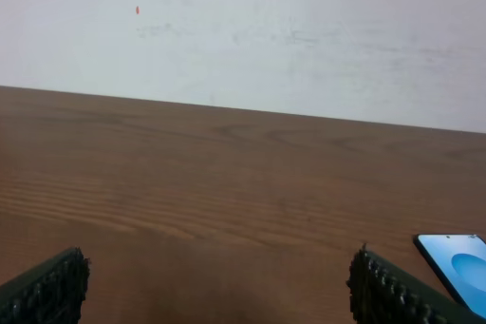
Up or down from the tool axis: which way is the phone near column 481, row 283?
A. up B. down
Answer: B
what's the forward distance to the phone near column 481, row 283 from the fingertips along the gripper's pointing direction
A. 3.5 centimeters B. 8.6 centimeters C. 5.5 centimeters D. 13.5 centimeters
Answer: D
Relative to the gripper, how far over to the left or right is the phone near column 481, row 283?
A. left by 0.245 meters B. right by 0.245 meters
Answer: B
